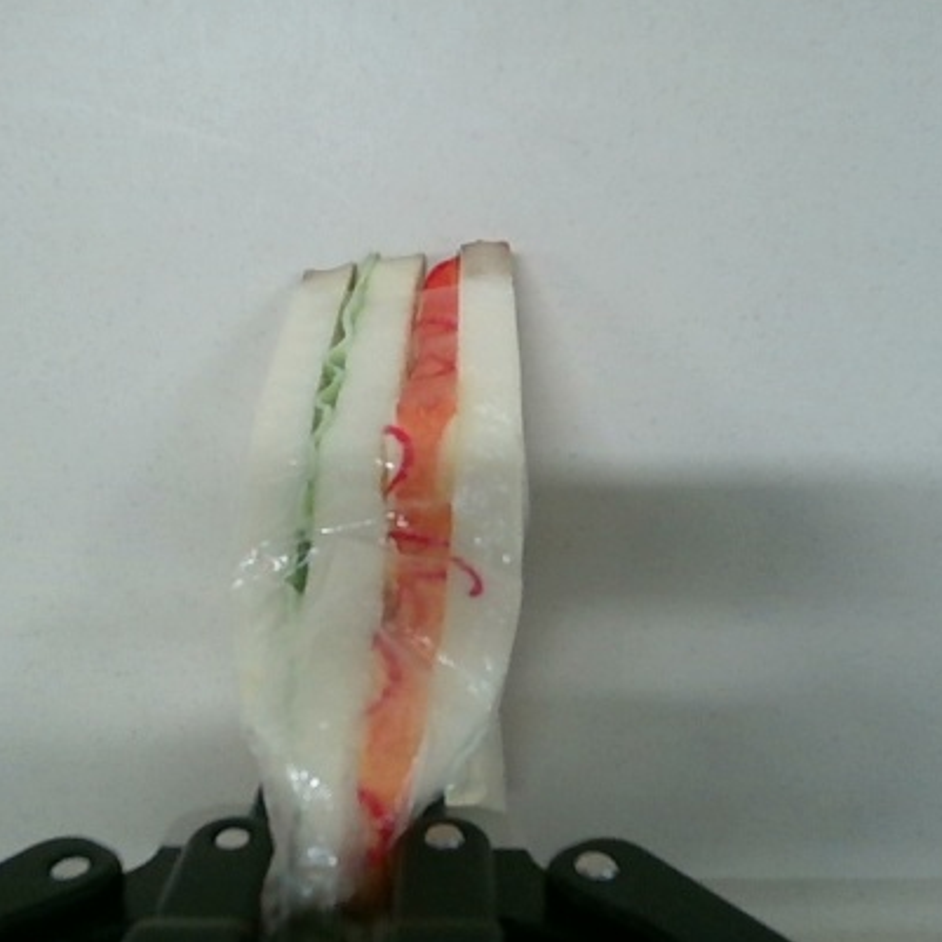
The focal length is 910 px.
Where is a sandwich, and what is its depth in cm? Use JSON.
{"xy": [381, 555], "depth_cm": 14.5}
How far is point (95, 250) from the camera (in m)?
0.21
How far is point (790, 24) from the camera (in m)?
0.19
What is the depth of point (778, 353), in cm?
20.6
